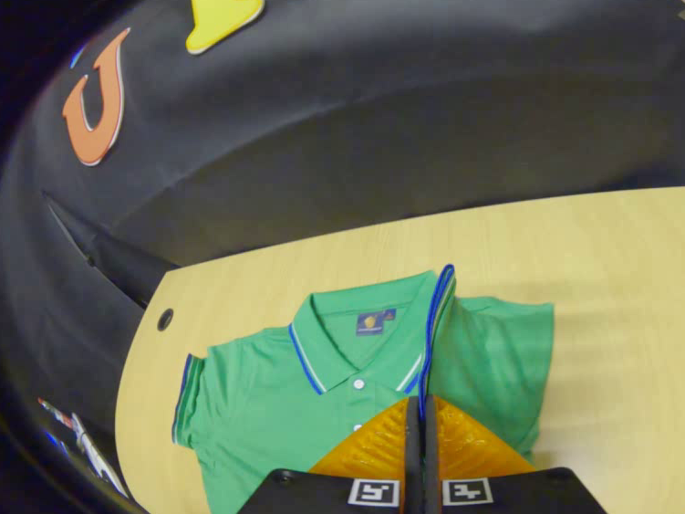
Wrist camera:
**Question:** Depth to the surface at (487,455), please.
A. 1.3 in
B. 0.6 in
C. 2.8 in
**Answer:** C

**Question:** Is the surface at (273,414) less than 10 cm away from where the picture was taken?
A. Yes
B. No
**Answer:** B

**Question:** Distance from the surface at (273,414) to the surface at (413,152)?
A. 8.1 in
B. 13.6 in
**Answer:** B

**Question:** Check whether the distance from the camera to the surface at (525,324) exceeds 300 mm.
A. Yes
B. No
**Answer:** B

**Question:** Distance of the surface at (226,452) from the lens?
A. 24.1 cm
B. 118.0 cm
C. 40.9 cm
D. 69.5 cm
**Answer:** A

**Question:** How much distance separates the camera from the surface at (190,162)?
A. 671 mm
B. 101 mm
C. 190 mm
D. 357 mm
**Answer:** D

